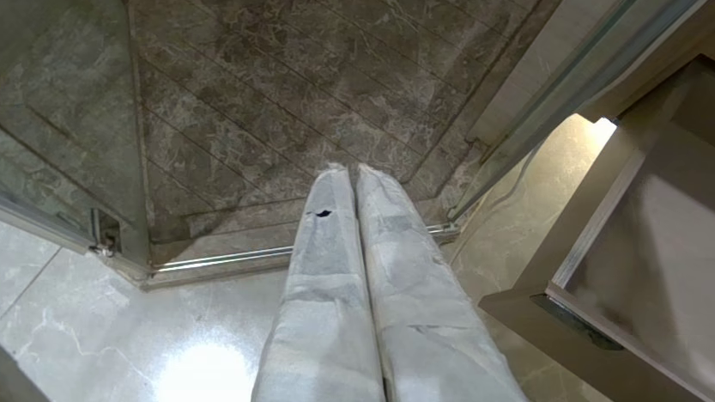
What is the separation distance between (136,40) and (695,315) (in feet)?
3.703

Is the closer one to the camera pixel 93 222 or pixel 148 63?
pixel 93 222

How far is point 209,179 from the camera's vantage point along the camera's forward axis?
1.086 metres

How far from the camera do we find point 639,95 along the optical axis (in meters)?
0.859

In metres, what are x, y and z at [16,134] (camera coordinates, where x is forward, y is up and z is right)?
(0.548, 0.069, -0.354)

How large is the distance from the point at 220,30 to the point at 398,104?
0.412 m

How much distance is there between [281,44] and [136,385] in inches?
29.11

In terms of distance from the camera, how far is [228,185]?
3.563 feet

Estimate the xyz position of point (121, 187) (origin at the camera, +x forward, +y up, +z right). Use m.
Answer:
(0.865, 0.021, -0.381)

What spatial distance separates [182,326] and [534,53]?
75.9 centimetres

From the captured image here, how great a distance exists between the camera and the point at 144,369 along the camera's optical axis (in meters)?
0.996

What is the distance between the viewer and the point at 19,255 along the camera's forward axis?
1.030 meters

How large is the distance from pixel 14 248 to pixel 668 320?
44.91 inches

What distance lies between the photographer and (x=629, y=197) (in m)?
0.875

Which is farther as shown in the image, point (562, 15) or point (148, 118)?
point (148, 118)

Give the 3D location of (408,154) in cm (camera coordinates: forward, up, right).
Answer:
(113.3, 9.2, 9.7)

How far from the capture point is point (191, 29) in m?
1.172

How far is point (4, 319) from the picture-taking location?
99.5cm

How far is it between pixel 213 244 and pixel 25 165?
50.1cm

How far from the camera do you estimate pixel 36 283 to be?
101.8 centimetres

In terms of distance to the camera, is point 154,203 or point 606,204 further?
point 154,203
